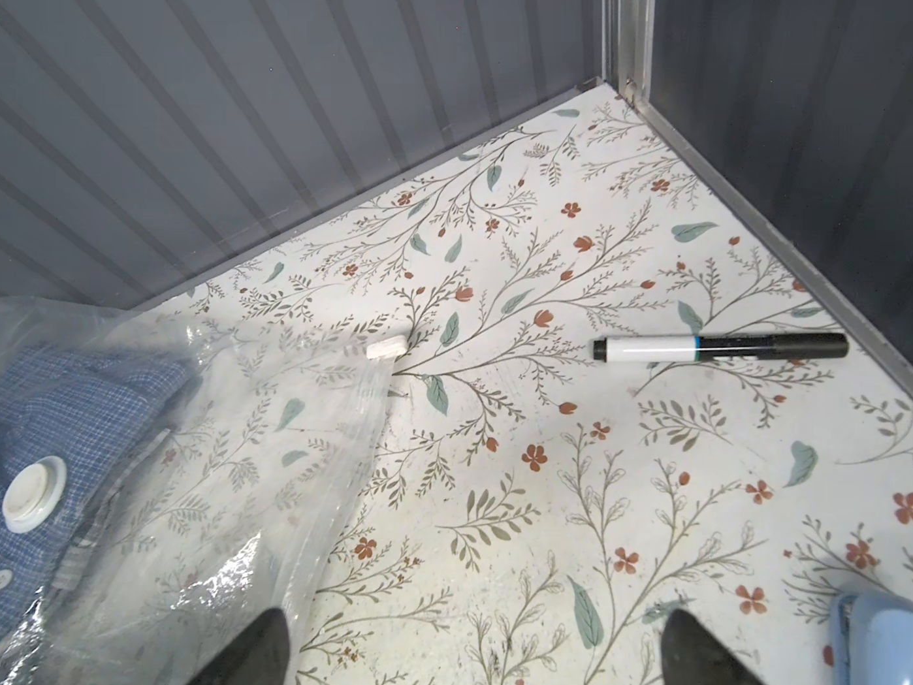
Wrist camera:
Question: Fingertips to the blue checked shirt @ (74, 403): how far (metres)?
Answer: 0.43 m.

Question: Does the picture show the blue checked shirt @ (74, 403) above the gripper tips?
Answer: Yes.

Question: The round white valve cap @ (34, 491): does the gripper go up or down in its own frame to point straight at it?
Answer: Down.

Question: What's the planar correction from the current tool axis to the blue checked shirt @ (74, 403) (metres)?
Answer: 0.34 m to the left, 0.08 m down.

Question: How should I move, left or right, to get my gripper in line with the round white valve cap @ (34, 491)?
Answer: Left.

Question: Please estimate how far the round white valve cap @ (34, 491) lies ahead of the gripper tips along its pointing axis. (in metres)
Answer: 0.19 m.

